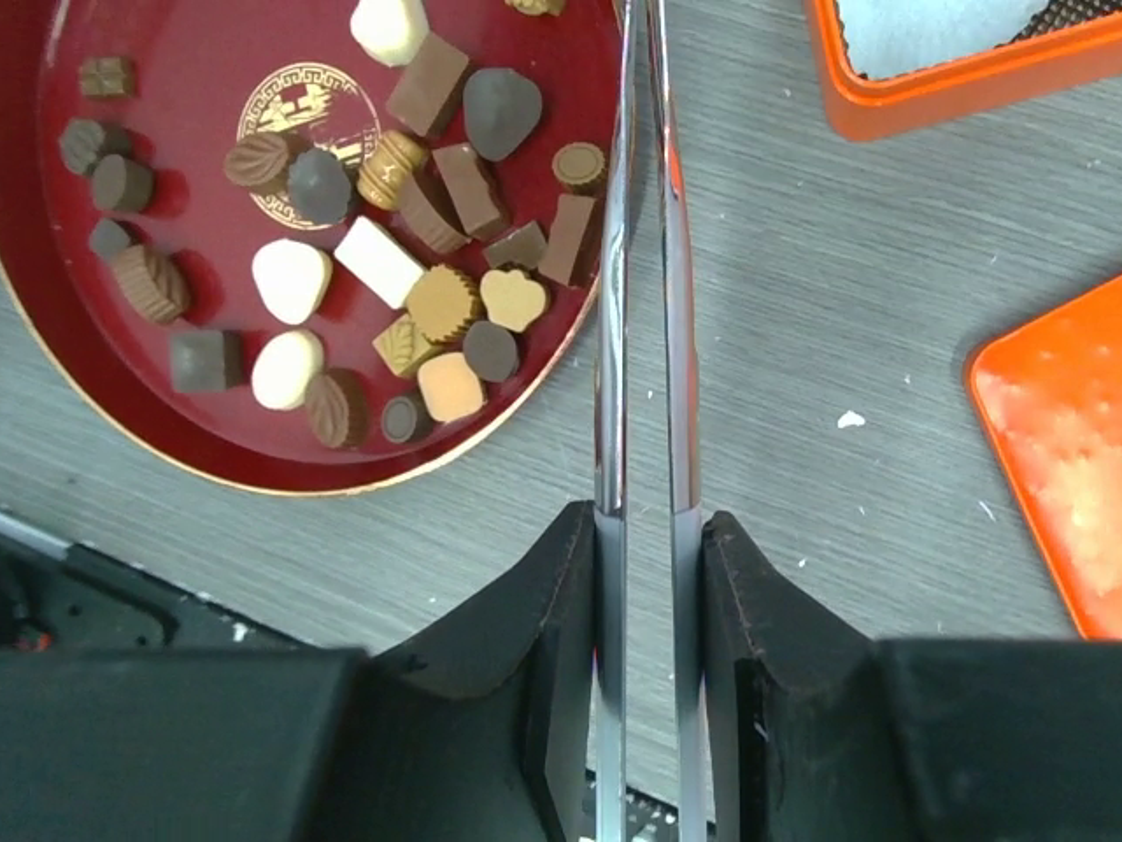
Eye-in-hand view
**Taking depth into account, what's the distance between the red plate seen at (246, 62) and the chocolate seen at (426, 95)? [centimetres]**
9.8 cm

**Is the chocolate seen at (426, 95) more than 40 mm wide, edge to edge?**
Nope

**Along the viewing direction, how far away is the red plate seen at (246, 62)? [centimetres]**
33.0 cm

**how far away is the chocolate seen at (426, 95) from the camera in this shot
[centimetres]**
30.0 cm

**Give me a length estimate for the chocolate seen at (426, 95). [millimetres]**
36 mm

